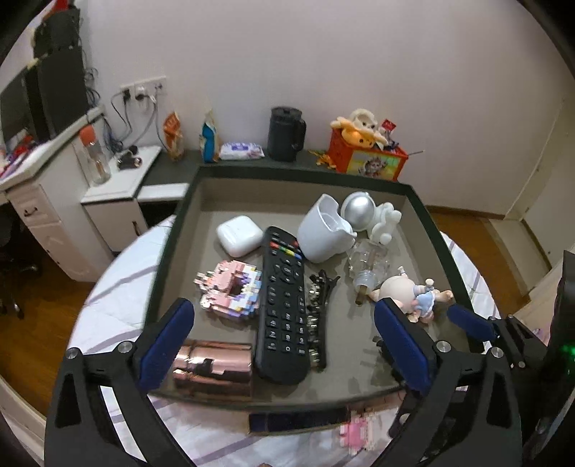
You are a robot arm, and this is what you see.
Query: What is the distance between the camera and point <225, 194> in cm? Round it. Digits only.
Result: 26
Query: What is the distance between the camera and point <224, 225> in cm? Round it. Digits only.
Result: 22
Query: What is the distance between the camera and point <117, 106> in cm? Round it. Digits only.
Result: 69
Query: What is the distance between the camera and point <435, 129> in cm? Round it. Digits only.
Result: 97
